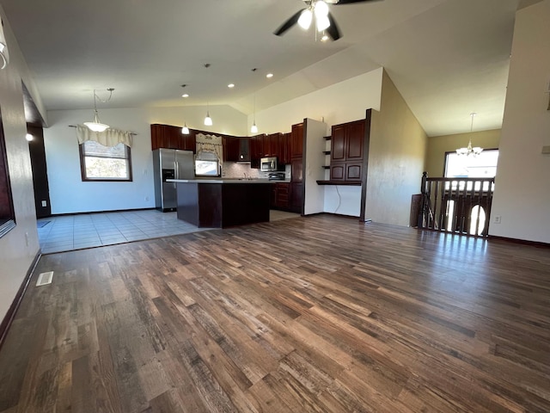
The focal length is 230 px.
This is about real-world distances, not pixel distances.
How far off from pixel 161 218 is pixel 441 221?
6270mm

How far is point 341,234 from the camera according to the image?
411 cm

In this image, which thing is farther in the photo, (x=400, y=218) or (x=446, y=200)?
(x=400, y=218)

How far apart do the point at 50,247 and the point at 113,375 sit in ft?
10.5

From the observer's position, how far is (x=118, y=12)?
2.51m

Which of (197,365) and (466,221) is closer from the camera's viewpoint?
(197,365)

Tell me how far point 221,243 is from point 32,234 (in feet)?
7.14

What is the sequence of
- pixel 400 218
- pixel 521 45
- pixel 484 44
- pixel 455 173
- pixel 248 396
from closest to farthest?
pixel 248 396 → pixel 521 45 → pixel 484 44 → pixel 400 218 → pixel 455 173

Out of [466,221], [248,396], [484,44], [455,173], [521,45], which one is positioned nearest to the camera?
[248,396]

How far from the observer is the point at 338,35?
306 centimetres

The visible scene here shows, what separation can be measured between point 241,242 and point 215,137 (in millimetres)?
5254

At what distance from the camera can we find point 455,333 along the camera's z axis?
4.84 feet

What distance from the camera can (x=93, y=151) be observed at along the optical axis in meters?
6.02

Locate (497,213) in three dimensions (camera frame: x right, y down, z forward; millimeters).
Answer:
(3625, 119, 3689)

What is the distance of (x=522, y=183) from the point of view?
11.3 feet

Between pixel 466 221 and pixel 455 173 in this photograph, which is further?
pixel 455 173

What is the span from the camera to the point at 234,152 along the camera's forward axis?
812cm

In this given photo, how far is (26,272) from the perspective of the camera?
2.18m

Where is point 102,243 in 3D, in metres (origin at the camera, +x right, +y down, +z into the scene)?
(-2.62, 0.56, 3.44)

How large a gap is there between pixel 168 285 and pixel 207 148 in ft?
20.4

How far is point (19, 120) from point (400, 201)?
7921 millimetres

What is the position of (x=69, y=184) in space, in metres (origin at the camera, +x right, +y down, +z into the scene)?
(-5.23, -0.56, 5.75)

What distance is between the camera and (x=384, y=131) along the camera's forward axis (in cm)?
561
